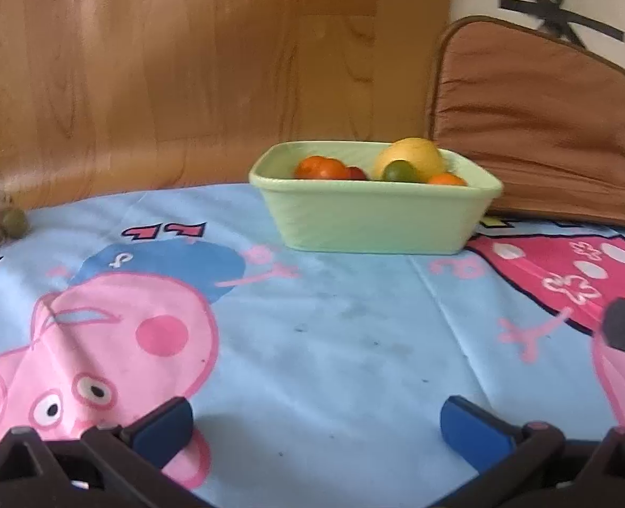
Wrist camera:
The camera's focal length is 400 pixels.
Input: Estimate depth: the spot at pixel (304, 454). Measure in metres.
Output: 0.131 m
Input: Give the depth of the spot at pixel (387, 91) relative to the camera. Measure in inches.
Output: 17.7 in
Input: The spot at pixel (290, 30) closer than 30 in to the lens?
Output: Yes
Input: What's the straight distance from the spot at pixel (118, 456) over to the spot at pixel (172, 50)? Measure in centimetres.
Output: 45.1 cm
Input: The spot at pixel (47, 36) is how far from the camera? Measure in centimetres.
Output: 36.8 cm
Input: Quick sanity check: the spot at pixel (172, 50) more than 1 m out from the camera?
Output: No
